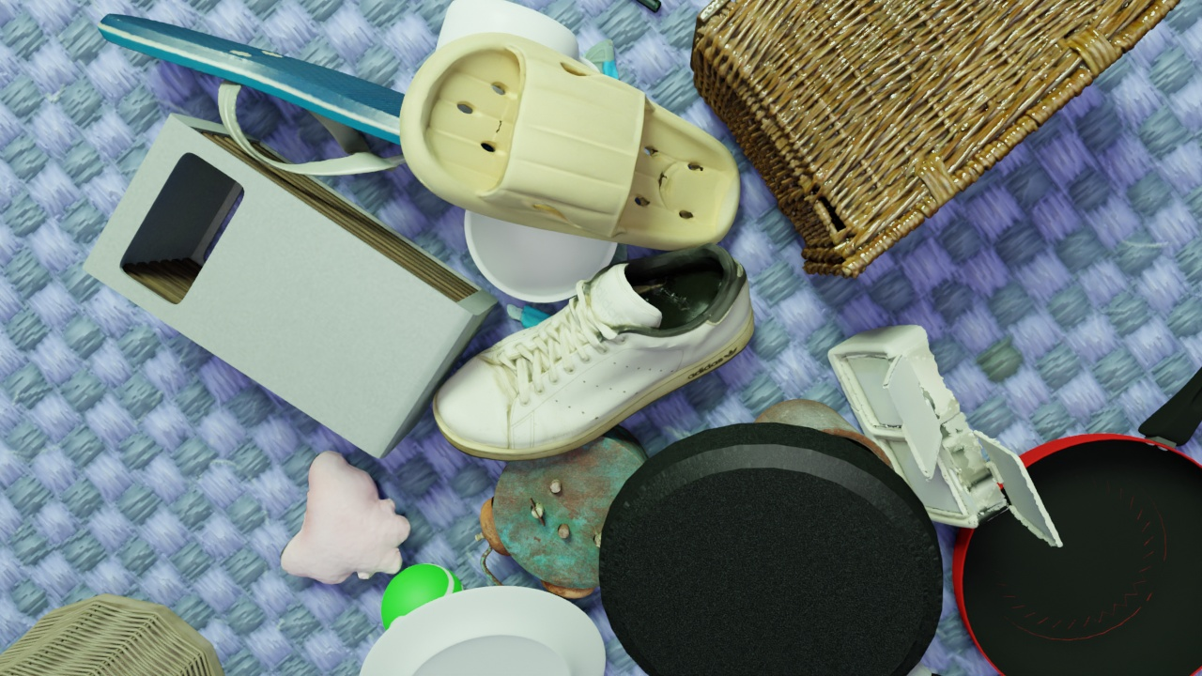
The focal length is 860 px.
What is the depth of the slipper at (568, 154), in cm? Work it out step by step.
Opposite edges: (402, 98), (737, 212)
Real size parallel to the image plane ≈ 22.3 cm
Size in pixels = √((737 − 402)² + (212 − 98)²) = 354 px
Distance = focal length × real size ÷ size in pixels = 860 × 22.3 ÷ 354 = 54.2 cm
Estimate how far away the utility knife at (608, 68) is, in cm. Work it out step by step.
Opposite edges: (597, 43), (627, 258)
Real size parallel to the image plane ≈ 16.1 cm
Size in pixels = √((627 − 597)² + (258 − 43)²) = 217 px
Distance = focal length × real size ÷ size in pixels = 860 × 16.1 ÷ 217 = 63.8 cm
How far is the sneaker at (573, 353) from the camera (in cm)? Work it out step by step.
Opposite edges: (447, 440), (743, 268)
Real size parallel to the image plane ≈ 23.3 cm
Size in pixels = √((743 − 447)² + (440 − 268)²) = 342 px
Distance = focal length × real size ÷ size in pixels = 860 × 23.3 ÷ 342 = 58.6 cm
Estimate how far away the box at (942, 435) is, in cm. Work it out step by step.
Opposite edges: (887, 326), (1052, 546)
Real size parallel to the image plane ≈ 18.3 cm
Size in pixels = √((1052 − 887)² + (546 − 326)²) = 275 px
Distance = focal length × real size ÷ size in pixels = 860 × 18.3 ÷ 275 = 57.2 cm
